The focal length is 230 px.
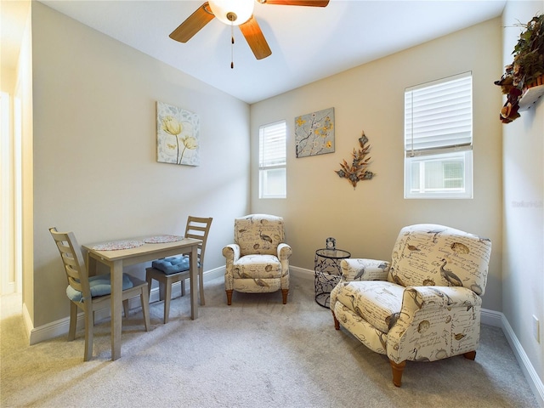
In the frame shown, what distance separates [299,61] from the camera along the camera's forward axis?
8.83ft

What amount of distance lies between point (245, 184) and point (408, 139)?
7.72 ft

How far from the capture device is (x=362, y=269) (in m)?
2.02

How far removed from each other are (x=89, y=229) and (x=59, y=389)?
123 centimetres

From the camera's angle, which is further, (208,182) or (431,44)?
(208,182)

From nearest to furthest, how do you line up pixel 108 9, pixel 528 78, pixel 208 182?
1. pixel 528 78
2. pixel 108 9
3. pixel 208 182

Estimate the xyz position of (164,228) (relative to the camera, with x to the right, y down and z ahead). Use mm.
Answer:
(-1274, 287, 2740)

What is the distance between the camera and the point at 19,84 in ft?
7.93

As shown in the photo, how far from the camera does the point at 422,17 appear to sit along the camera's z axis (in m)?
2.05

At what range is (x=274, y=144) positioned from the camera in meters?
3.63

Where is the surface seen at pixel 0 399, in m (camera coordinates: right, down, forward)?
(-1.56, 1.12, 1.33)

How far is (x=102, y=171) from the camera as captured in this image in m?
2.24

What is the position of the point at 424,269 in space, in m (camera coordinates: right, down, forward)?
(1.21, 0.52, 1.84)

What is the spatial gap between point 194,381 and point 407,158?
2.74 m

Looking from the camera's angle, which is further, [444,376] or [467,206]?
[467,206]

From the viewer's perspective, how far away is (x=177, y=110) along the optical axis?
2.81 m

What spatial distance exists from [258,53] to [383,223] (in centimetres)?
213

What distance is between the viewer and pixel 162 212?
8.93ft

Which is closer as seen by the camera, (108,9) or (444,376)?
(444,376)

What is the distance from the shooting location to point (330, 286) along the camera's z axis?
9.27 ft

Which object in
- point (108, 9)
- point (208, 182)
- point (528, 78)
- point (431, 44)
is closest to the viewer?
point (528, 78)

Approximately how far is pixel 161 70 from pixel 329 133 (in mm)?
2153

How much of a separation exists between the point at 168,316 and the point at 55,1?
2.85 meters
